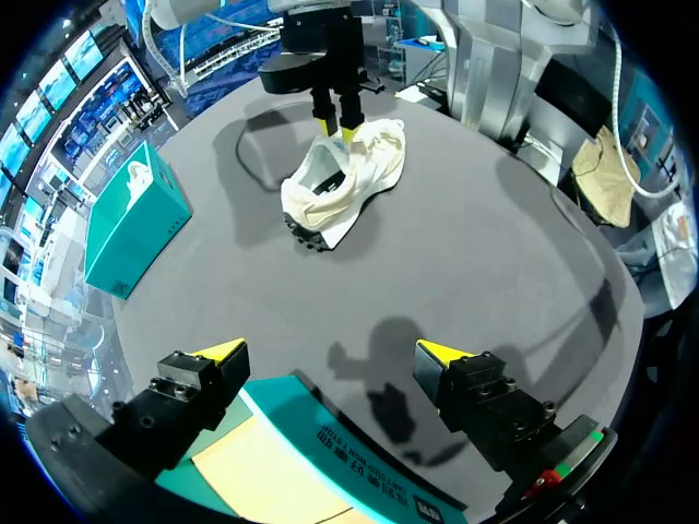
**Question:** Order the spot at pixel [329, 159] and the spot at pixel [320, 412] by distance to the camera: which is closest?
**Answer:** The spot at pixel [320, 412].

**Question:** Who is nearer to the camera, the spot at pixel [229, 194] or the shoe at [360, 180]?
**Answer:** The shoe at [360, 180].

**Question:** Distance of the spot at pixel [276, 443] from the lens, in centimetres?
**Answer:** Approx. 24.3 cm.

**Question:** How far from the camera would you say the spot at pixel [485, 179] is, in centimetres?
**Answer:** Approx. 36.1 cm.

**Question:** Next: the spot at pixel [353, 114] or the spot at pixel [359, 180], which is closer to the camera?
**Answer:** The spot at pixel [353, 114].

